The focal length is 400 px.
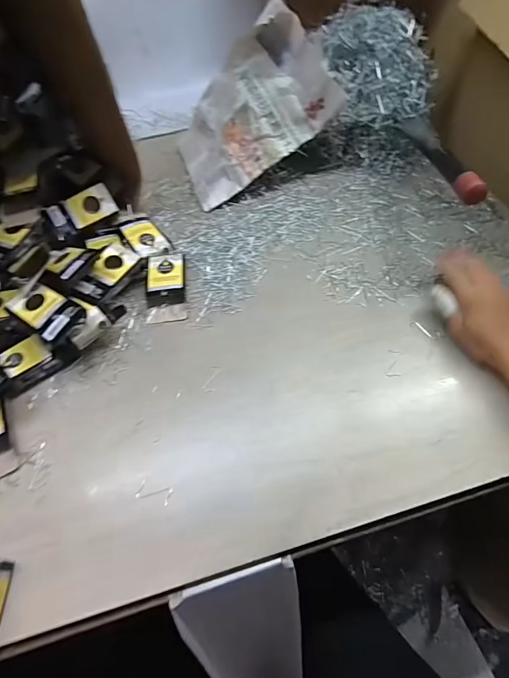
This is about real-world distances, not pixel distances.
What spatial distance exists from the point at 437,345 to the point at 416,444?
0.123 m

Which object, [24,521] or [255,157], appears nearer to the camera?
[24,521]

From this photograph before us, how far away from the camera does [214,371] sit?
478mm

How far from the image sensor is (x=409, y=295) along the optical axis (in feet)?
1.690

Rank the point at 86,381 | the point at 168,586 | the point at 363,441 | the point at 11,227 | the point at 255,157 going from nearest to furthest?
1. the point at 168,586
2. the point at 363,441
3. the point at 86,381
4. the point at 11,227
5. the point at 255,157

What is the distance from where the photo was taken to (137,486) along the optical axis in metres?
0.413

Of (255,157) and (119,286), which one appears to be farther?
(255,157)

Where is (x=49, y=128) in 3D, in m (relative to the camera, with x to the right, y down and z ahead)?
(-0.285, -0.293, 0.543)

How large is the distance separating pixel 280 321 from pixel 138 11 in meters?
0.678

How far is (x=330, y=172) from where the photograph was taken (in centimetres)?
64.8

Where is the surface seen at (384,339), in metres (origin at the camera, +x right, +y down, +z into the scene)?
(0.158, 0.000, 0.488)

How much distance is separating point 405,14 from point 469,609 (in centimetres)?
119.9

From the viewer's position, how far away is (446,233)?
568 mm

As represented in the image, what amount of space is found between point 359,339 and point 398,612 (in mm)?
809

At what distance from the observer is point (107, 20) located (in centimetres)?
72.4

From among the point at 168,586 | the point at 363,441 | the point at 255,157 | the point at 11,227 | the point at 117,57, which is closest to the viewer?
the point at 168,586

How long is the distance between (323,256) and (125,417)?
0.336 m

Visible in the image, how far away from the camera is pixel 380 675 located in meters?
0.510

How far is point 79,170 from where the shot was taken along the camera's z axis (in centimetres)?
62.6

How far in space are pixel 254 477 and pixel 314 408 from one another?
0.100 meters

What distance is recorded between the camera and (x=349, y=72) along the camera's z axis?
0.589 metres

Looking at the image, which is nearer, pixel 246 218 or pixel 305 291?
pixel 305 291

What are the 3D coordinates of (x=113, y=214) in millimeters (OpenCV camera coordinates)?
(-212, -186, 589)
